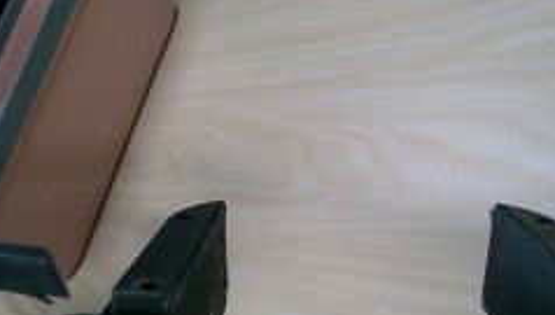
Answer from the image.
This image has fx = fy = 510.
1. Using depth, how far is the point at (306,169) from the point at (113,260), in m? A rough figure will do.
roughly 0.19 meters
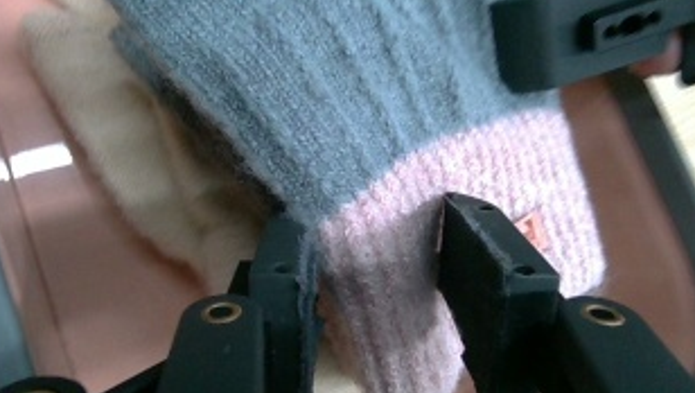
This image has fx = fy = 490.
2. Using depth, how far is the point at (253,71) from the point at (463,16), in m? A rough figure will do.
roughly 0.06 meters
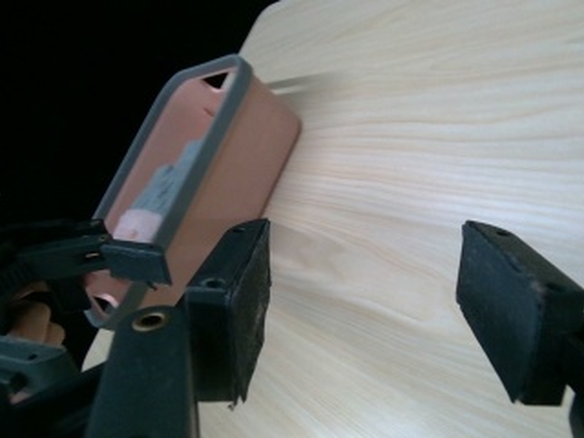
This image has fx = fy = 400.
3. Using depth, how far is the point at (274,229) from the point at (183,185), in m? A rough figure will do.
roughly 0.09 meters
